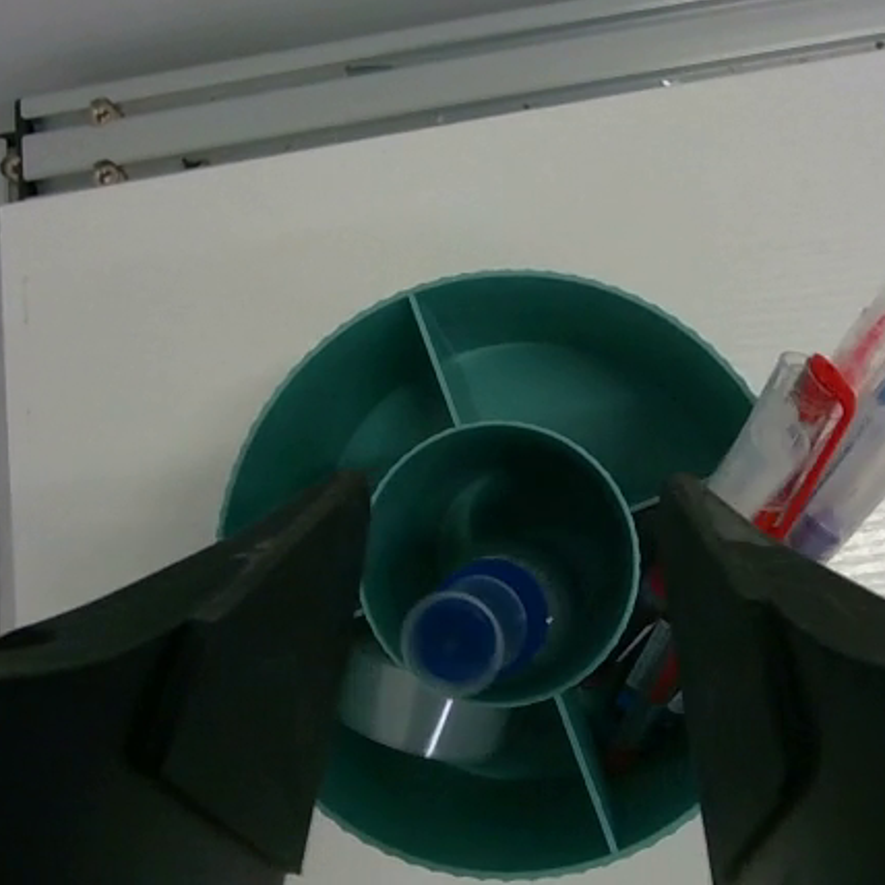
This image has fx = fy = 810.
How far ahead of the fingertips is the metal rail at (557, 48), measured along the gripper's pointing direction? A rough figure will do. approximately 25 centimeters
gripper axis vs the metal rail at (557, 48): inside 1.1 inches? nope
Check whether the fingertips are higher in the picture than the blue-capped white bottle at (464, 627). yep
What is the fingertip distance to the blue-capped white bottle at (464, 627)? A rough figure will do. approximately 3 centimeters
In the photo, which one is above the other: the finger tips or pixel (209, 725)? the finger tips
